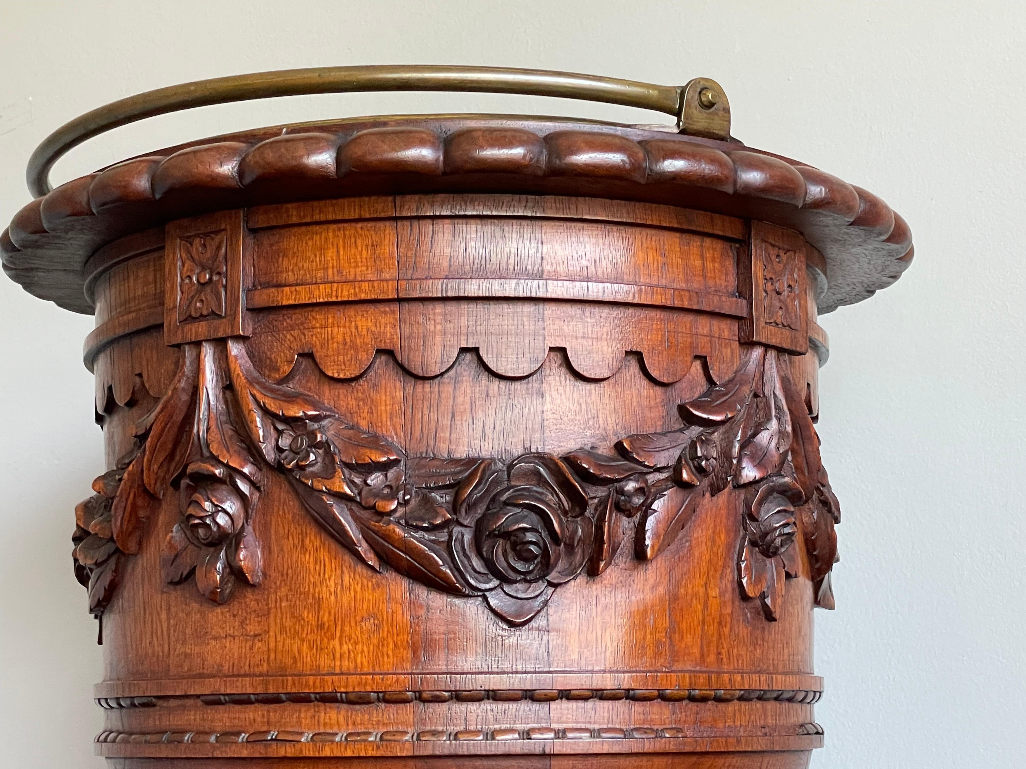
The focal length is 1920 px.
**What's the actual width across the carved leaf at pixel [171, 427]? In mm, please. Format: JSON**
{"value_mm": 15}

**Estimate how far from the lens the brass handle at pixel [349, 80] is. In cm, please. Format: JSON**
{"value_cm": 66.7}

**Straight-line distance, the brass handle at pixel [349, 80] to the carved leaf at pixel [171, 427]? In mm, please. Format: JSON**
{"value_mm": 136}

